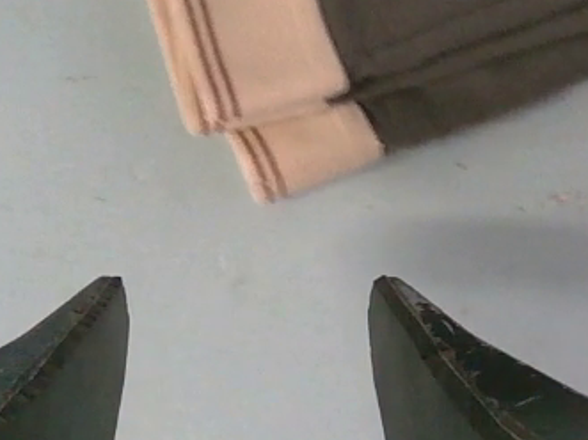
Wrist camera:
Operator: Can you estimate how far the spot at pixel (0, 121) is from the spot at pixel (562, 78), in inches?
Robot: 5.9 in.
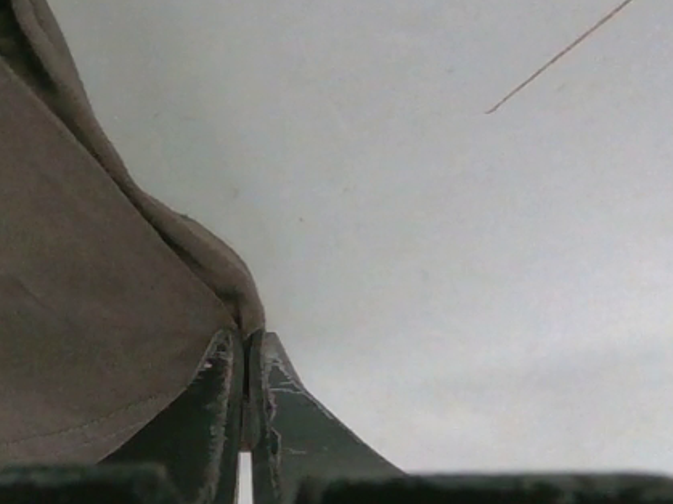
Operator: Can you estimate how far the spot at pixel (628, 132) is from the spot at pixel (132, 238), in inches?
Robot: 3.7 in.
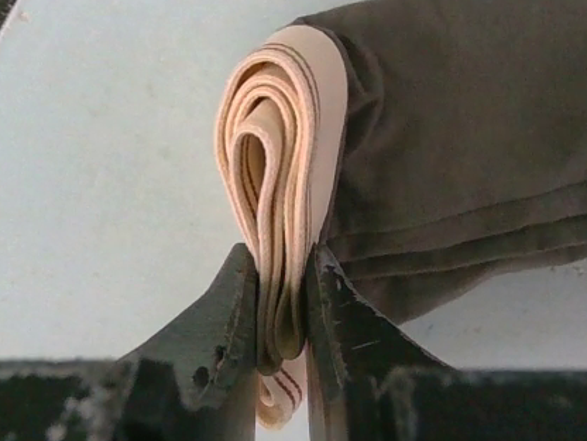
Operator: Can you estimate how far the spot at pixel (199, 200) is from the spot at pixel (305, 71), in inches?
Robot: 2.0 in.
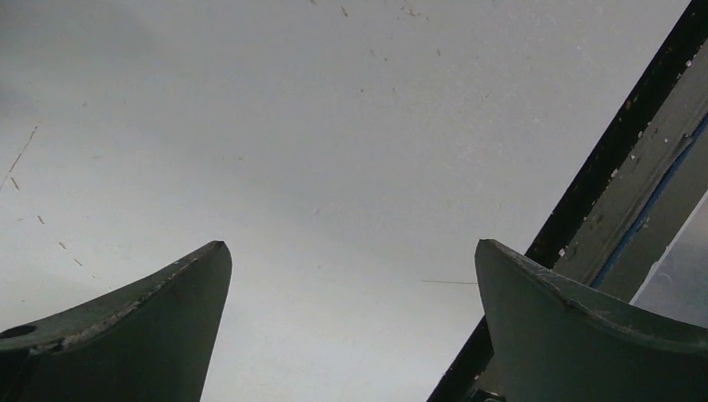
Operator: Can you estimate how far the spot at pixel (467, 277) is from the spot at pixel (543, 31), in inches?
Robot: 7.0 in.
